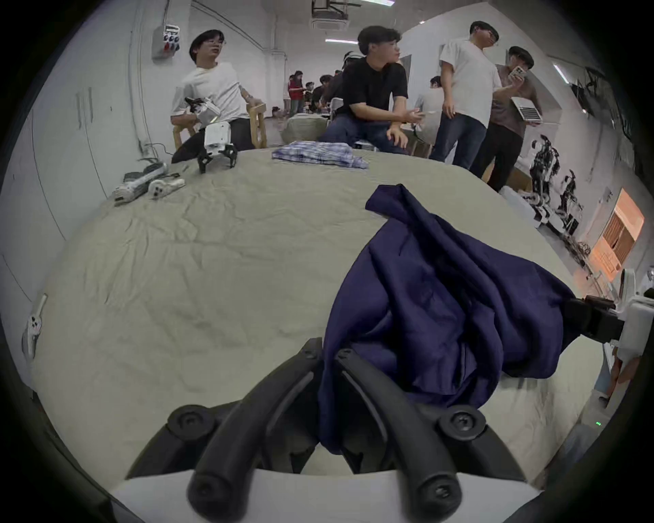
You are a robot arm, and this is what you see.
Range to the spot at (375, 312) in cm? ~16.3 centimeters
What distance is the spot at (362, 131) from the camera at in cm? ~100.7 centimeters
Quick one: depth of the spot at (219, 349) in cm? ~18.4 centimeters
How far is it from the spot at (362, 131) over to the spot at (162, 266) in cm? ~121.3 centimeters
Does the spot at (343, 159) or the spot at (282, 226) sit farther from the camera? The spot at (343, 159)
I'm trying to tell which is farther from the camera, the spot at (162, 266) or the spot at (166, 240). The spot at (166, 240)
